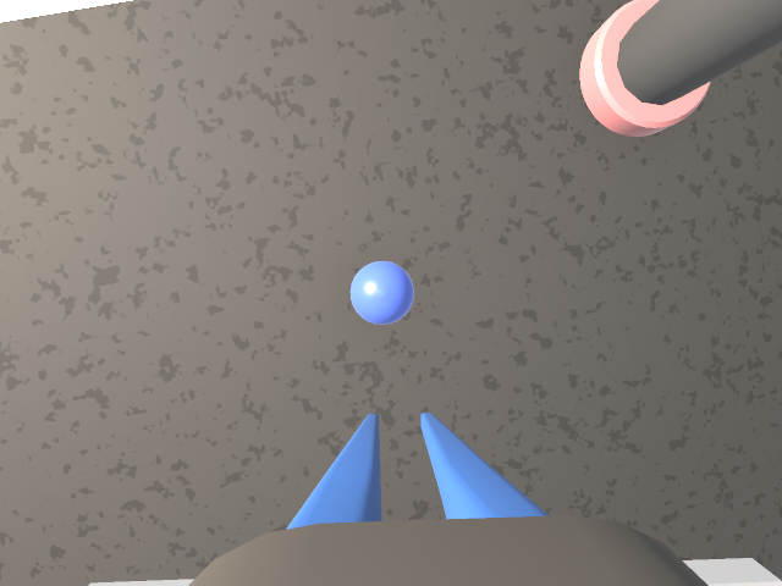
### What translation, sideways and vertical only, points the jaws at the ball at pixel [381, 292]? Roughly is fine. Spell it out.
left by six millimetres; up by fifty millimetres

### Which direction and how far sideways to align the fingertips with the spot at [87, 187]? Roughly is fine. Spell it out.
left by two hundred four millimetres

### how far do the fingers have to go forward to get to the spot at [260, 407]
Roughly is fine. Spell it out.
one hundred thirteen millimetres

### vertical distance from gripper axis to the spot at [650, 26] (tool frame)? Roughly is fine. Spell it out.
up by two hundred thirteen millimetres

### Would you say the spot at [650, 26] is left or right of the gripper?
right

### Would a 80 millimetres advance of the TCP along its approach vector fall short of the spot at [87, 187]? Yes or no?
yes

